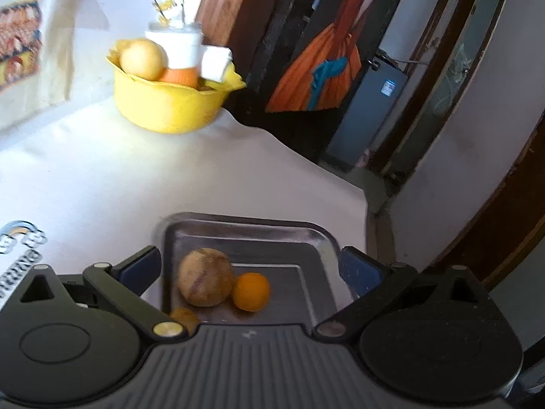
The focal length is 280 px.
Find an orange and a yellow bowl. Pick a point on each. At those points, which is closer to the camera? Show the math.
Orange: pixel (252, 287), depth: about 22.3 cm
Yellow bowl: pixel (156, 106), depth: about 34.2 cm
Comparison: 22.3 < 34.2
Closer to the camera: orange
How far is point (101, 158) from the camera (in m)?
0.32
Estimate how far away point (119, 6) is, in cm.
33.1
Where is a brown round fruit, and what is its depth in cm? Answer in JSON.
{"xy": [206, 277], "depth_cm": 20.8}
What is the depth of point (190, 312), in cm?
19.3
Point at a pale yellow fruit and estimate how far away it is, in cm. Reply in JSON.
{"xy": [141, 58], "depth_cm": 29.1}
